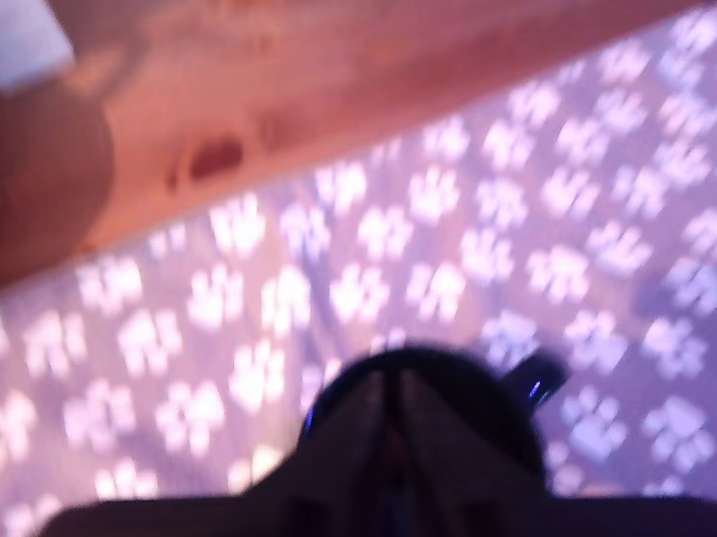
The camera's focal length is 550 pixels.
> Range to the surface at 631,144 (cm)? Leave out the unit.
35.0
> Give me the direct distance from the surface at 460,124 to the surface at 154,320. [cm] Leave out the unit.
22.1
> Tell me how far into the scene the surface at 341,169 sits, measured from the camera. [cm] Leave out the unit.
34.0
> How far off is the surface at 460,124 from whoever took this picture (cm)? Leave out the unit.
35.6
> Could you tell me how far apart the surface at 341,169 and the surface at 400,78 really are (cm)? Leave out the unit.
8.8
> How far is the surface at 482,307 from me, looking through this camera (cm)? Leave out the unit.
29.9
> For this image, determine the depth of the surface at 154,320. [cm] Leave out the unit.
29.4
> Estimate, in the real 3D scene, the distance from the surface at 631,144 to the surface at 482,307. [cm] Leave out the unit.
15.4
